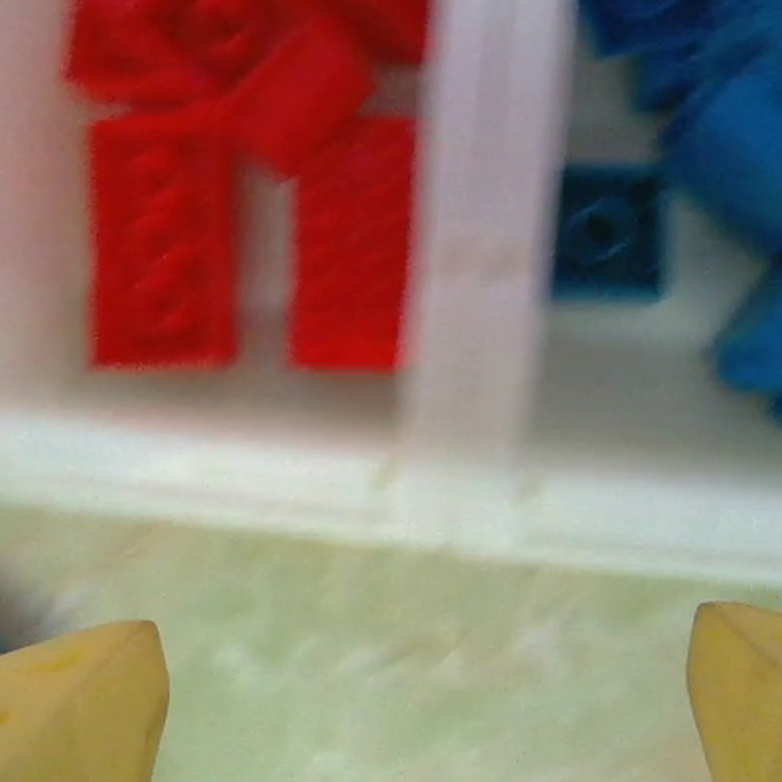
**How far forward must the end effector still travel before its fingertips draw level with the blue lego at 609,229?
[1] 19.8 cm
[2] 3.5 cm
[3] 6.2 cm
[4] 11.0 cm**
[4] 11.0 cm

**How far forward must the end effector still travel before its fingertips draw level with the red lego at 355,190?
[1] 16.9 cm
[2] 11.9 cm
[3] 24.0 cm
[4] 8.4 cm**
[2] 11.9 cm

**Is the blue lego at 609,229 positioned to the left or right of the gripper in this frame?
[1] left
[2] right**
[2] right

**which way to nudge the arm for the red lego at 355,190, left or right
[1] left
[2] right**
[1] left

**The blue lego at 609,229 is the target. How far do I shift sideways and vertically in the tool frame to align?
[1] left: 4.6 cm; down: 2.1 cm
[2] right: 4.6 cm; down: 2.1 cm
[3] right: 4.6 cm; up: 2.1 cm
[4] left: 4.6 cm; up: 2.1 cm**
[3] right: 4.6 cm; up: 2.1 cm

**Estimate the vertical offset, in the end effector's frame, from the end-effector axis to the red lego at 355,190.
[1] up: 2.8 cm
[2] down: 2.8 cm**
[1] up: 2.8 cm

